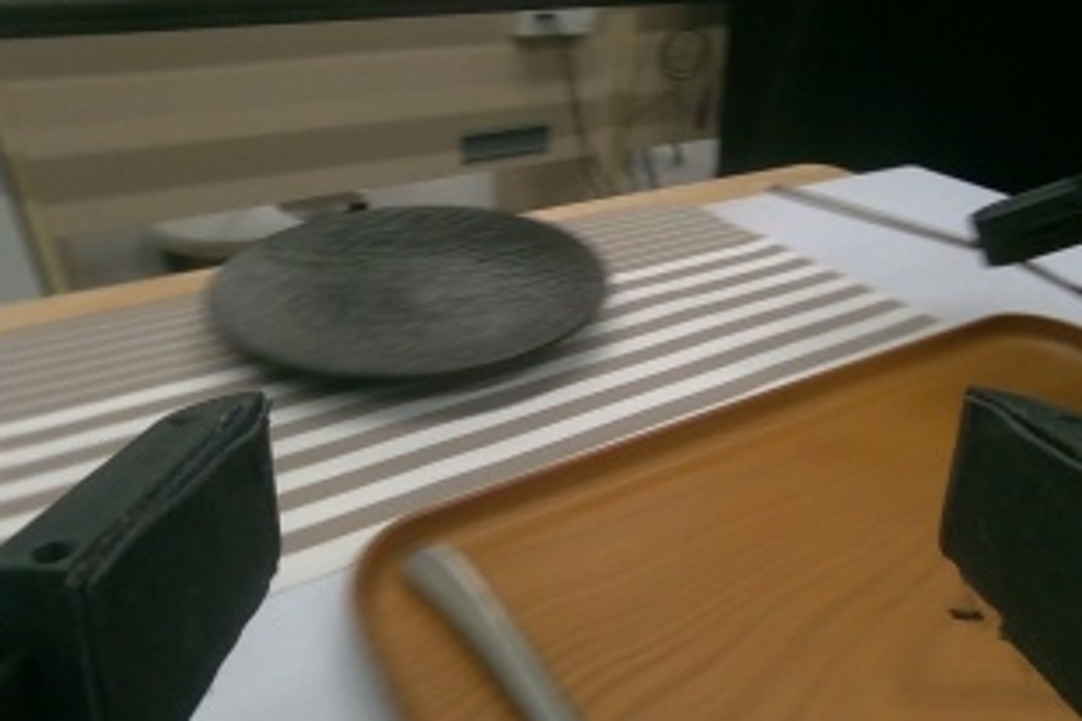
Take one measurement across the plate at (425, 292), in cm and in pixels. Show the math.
Real span: about 19.7 cm
Edges: (211, 292), (604, 292)
Span in the image = 604 - 211 = 393 px
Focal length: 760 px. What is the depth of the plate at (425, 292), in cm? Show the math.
Distance = focal length * real span / span in the image = 760 * 19.7 / 393 = 38.1 cm
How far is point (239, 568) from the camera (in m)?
0.084
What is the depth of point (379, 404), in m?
0.335
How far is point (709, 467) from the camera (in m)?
0.295
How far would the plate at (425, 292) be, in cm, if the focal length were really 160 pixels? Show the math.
Distance = focal length * real span / span in the image = 160 * 19.7 / 393 = 8.0 cm
